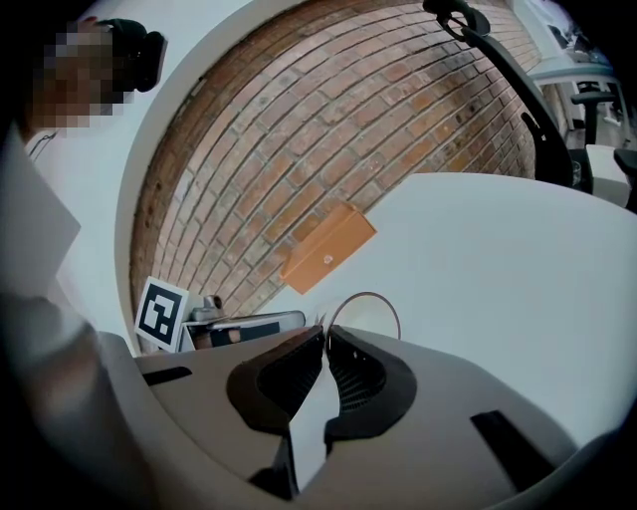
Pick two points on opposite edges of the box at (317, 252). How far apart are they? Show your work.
Physical size ≈ 23.9 cm
Endpoints: (285, 281), (362, 214)
Size in the image = sqrt((362 - 285)^2 + (281 - 214)^2) = 102 px
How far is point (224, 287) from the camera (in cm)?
54.5
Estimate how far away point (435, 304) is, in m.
0.133
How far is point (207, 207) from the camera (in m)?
0.413
